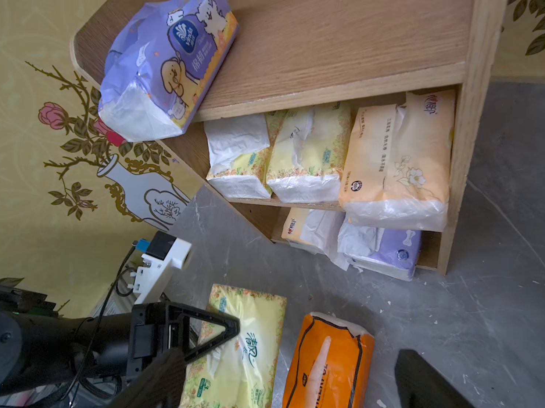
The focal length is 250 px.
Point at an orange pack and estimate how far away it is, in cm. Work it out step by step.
Position in the image: (330, 367)
Opposite edges: (288, 374), (365, 388)
Span in pixels = √((365 − 288)² + (388 − 374)²) = 78 px
Actual span ≈ 10.5 cm
Depth = focal length × actual span ÷ span in pixels = 250 × 10.5 ÷ 78 = 33.7 cm
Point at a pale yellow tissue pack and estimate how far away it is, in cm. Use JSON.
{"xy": [230, 379], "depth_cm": 27.0}
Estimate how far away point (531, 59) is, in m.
0.437
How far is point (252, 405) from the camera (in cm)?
25.7
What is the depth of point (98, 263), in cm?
65.0
